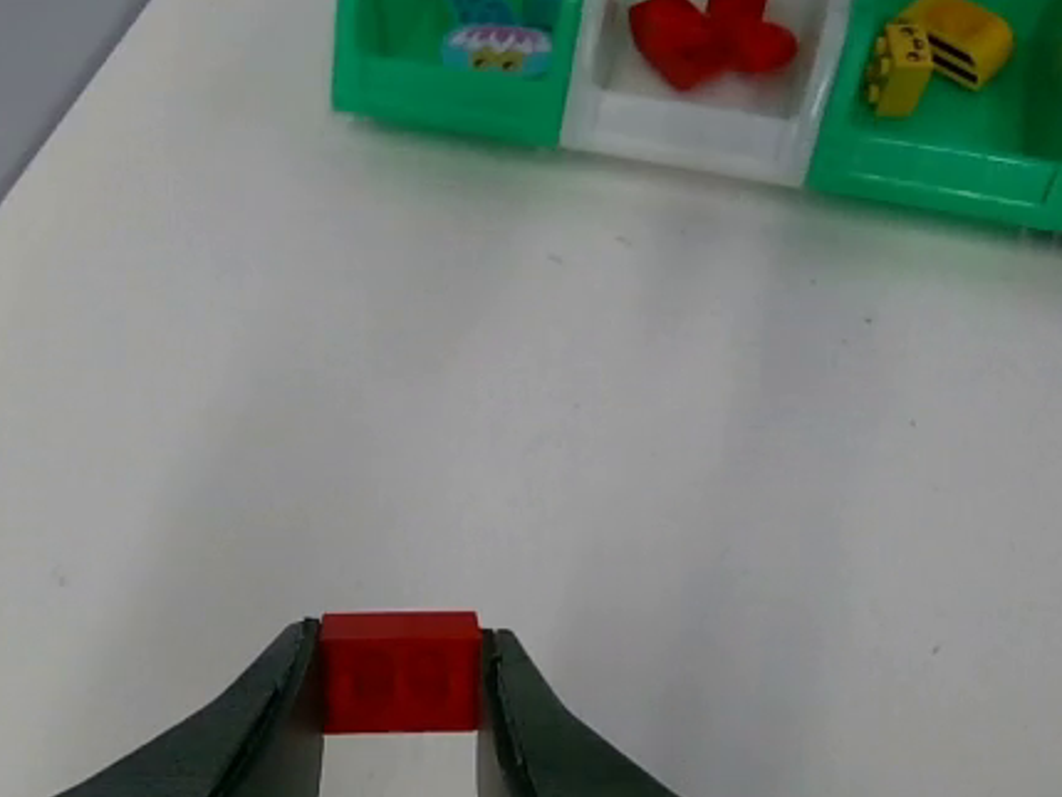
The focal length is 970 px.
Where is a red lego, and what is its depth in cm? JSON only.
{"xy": [402, 669], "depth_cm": 14.3}
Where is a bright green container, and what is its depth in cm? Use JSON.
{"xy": [1045, 144], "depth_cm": 46.5}
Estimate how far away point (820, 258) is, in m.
0.47
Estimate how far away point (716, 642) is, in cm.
39.2
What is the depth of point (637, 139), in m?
0.47
